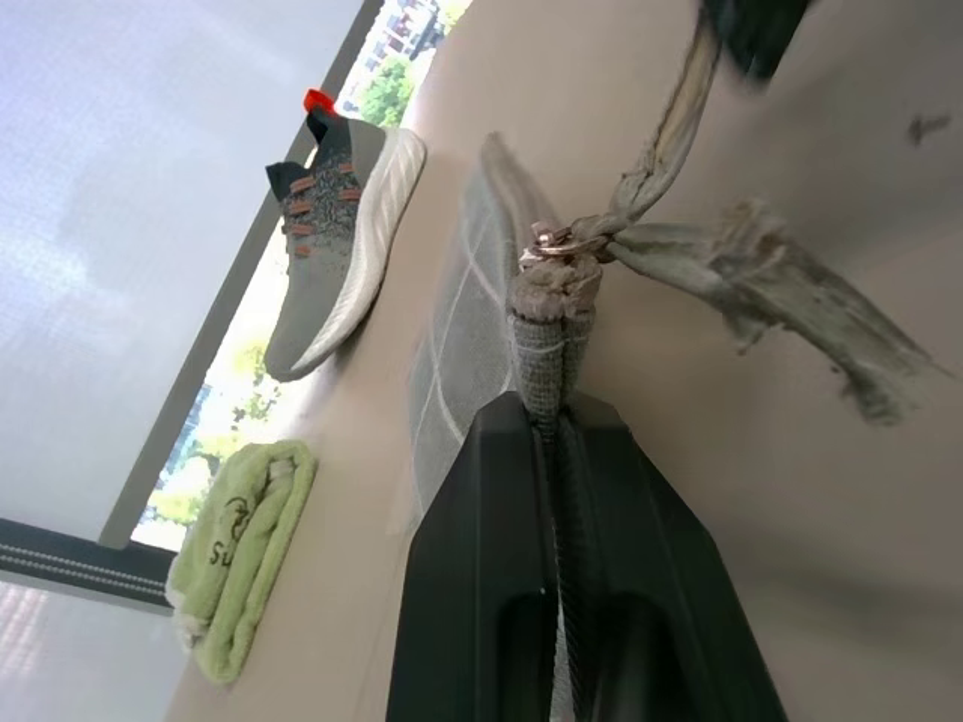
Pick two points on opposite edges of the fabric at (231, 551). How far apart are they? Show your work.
Real span: about 14.0 cm
Edges: (192, 655), (272, 444)
Apparent span = sqrt((272 - 192)^2 + (655 - 444)^2) = 226 px
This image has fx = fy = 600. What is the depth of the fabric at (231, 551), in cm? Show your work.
Depth = focal length * real span / apparent span = 600 * 14.0 / 226 = 37.2 cm
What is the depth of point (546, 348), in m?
0.080
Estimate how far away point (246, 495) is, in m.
0.385
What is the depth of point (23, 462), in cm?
60.5
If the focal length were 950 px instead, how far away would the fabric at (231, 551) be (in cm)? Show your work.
Depth = focal length * real span / apparent span = 950 * 14.0 / 226 = 58.8 cm
